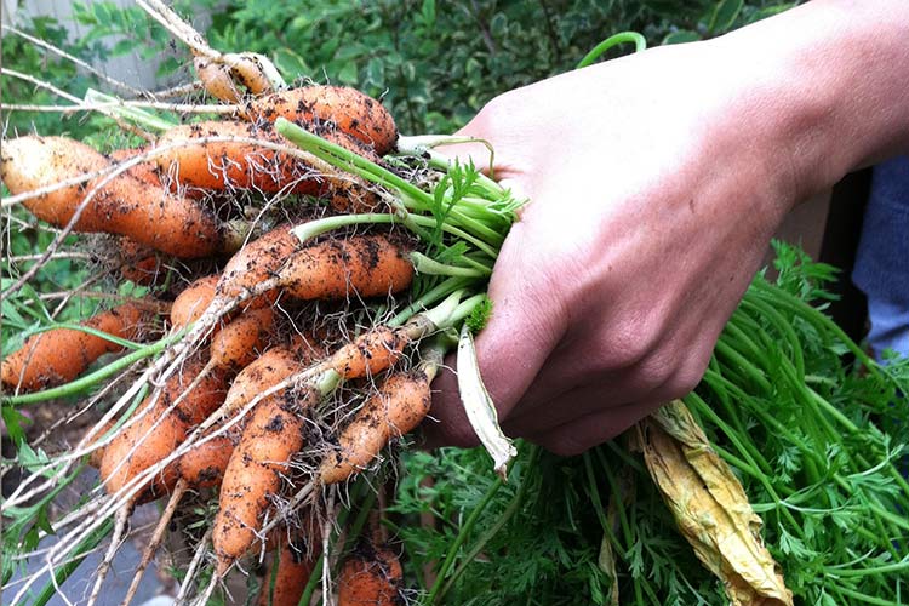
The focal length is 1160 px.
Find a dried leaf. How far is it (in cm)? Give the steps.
Position in the image: (481, 406)
Edge pixels: (461, 329), (506, 479)
Span in pixels = √((506 − 461)² + (479 − 329)²) = 157 px
Physical span ≈ 4.8 cm
Depth = focal length × physical span / span in pixels = 1160 × 4.8 / 157 = 35.5 cm
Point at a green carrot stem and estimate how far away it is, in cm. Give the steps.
Position in the image: (348, 160)
Edge pixels: (275, 124), (432, 201)
Span in pixels = √((432 − 275)² + (201 − 124)²) = 175 px
Physical span ≈ 5.3 cm
Depth = focal length × physical span / span in pixels = 1160 × 5.3 / 175 = 35.1 cm
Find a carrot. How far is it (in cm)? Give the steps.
Position in the image: (245, 159)
Edge pixels: (158, 142), (359, 181)
Span in pixels = √((359 − 158)² + (181 − 142)²) = 205 px
Physical span ≈ 6.5 cm
Depth = focal length × physical span / span in pixels = 1160 × 6.5 / 205 = 36.8 cm
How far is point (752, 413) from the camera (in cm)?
47.3
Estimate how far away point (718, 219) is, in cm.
38.1
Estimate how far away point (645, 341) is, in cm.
37.5
